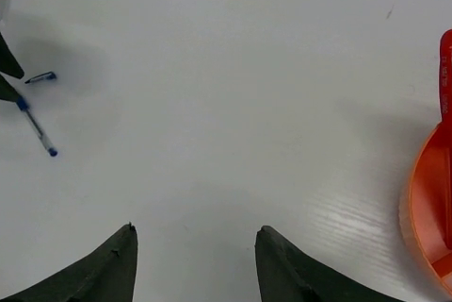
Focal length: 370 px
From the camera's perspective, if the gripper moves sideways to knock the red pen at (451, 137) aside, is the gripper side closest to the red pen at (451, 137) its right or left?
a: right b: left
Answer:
a
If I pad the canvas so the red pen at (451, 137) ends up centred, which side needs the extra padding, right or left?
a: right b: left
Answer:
a
